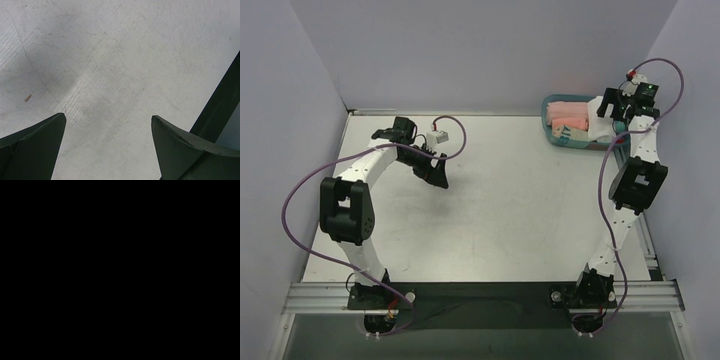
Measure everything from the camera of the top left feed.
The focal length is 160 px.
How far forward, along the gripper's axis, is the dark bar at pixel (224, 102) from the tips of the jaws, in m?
0.202 m
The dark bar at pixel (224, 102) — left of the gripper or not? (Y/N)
N
